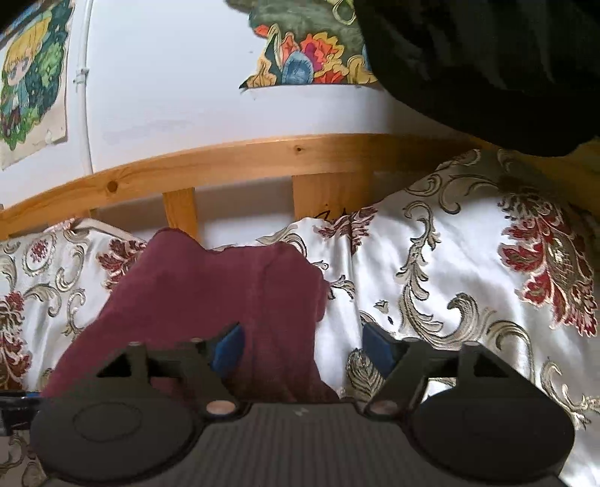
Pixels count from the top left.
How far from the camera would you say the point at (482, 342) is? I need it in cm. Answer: About 17.9 cm from the camera.
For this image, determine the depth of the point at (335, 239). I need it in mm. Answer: Depth: 327 mm.
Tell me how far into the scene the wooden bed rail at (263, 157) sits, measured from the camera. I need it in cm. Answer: Maybe 35.2 cm.
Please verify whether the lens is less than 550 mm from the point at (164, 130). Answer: yes
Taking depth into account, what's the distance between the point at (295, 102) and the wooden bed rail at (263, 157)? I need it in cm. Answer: Around 12.2 cm, point to point.
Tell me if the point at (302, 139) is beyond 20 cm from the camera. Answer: yes
